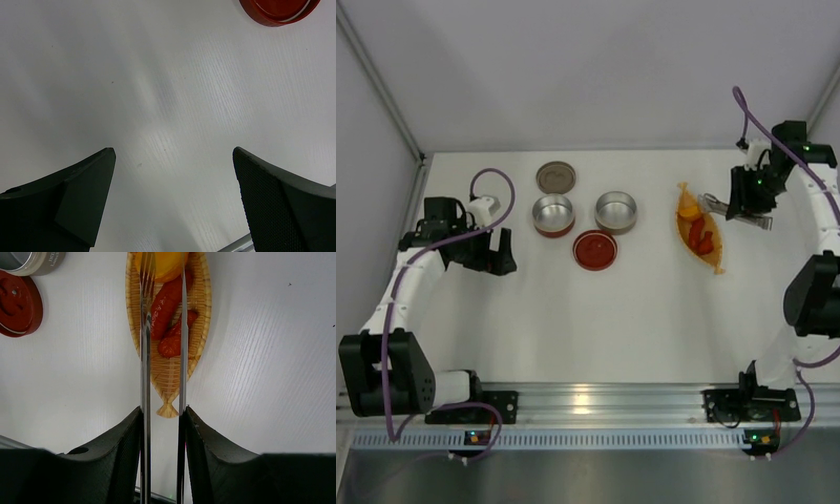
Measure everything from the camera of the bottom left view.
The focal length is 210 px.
Prompt: Which one's further back, the red slices @ column 165, row 302 or the surface at column 1, row 365?
Response: the surface at column 1, row 365

Prompt: what is distance of the orange leaf-shaped dish @ column 199, row 315 to the camera
A rough figure will do.
Response: ~26 centimetres

Prompt: distance camera the surface at column 179, row 308
A rough figure will do.
Response: ~26 centimetres

Prompt: Verify: the surface at column 214, row 272 has smaller depth from the camera than the surface at column 55, row 342.
Response: yes

Prompt: how far away is the surface at column 316, row 303 from the camera in this shot
A rough figure will do.
Response: ~24 centimetres

Prompt: Tell me the distance from the viewpoint to the surface at column 131, row 376. A rough figure will do.
Response: ~34 centimetres

Prompt: The surface at column 121, row 357 — depth? A rough figure will do.
Response: ~33 centimetres

Prompt: Please determine how far apart the red slices @ column 165, row 302 and the orange leaf-shaped dish @ column 199, row 315 are. A rough figure will do.
Response: ~5 centimetres

